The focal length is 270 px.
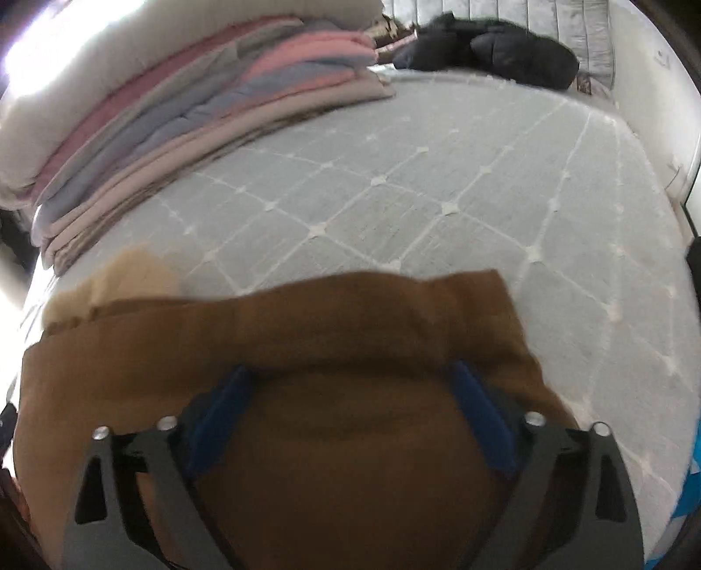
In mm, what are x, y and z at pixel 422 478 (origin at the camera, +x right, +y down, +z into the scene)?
(29, 74, 86)

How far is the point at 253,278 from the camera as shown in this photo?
0.551 feet

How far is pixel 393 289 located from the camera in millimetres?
132

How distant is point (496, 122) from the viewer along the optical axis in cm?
27.2

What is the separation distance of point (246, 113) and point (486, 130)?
328 millimetres

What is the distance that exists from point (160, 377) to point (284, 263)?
105mm

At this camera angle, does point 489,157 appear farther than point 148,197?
No

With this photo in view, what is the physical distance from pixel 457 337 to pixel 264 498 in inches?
4.54

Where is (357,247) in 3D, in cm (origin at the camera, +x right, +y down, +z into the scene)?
(0.4, -2.9, 16.8)

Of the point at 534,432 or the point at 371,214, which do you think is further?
the point at 371,214

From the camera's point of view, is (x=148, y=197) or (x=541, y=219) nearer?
(x=541, y=219)

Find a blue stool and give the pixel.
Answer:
[695,478]

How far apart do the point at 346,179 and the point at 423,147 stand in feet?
0.309

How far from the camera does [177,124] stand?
29.3 centimetres

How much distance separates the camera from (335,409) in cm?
11.3

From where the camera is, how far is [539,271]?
134 mm

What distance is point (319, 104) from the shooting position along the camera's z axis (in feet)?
1.045

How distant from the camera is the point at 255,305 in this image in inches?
5.20

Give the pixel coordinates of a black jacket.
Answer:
(486,53)
